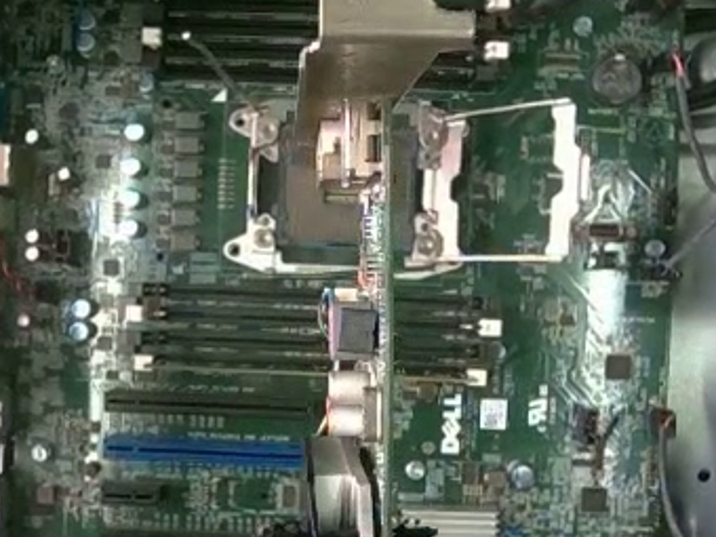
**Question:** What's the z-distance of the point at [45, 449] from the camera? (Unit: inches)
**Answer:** 14 inches

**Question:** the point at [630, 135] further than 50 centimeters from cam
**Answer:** no

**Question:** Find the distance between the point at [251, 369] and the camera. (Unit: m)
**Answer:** 0.36 meters

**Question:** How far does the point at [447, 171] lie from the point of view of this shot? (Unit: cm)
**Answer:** 35 centimeters

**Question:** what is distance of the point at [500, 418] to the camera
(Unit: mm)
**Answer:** 360 millimeters

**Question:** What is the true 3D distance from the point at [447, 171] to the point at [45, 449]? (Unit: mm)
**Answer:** 212 millimeters

